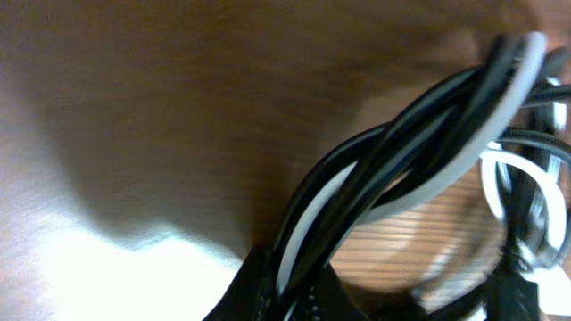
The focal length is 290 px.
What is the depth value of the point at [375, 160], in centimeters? 6.9
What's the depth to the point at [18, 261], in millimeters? 74
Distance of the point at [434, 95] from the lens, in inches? 2.7
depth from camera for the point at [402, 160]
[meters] 0.067
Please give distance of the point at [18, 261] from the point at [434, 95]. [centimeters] 11.3
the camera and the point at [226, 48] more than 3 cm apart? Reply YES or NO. YES
